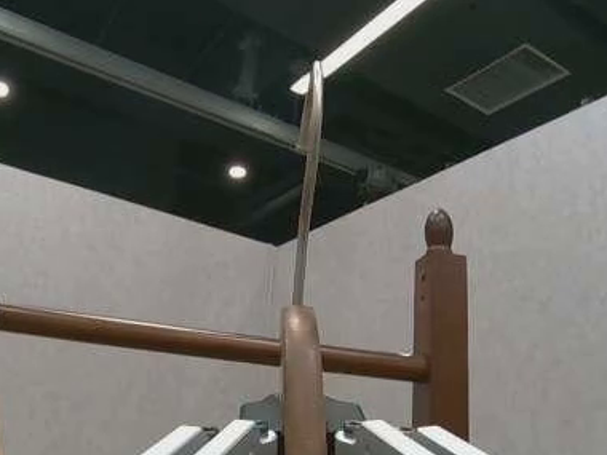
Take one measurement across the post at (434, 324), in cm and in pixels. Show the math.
Actual size ≈ 4.6 cm
Edge pixels: (414, 324), (467, 324)
Size in pixels = 467 - 414 = 53 px
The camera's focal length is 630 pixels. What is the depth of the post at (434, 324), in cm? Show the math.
Distance = focal length · actual size / size in pixels = 630 · 4.6 / 53 = 54.7 cm
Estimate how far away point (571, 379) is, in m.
1.33
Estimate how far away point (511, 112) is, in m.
4.24
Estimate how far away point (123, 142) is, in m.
5.82
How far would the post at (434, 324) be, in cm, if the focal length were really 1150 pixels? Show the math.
Distance = focal length · actual size / size in pixels = 1150 · 4.6 / 53 = 99.8 cm
